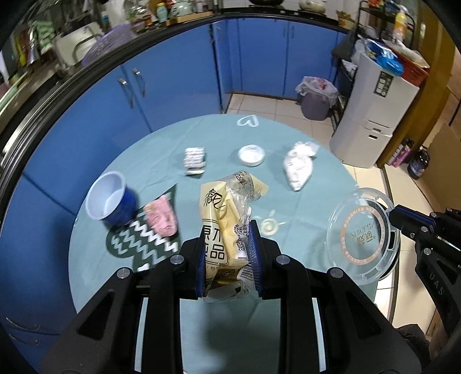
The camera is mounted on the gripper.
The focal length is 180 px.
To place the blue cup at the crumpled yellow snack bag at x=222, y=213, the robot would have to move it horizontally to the right in the image.
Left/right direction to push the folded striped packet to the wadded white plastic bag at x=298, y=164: right.
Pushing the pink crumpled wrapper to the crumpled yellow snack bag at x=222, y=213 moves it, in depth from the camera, closer
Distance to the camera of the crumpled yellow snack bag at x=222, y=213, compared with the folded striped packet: closer.
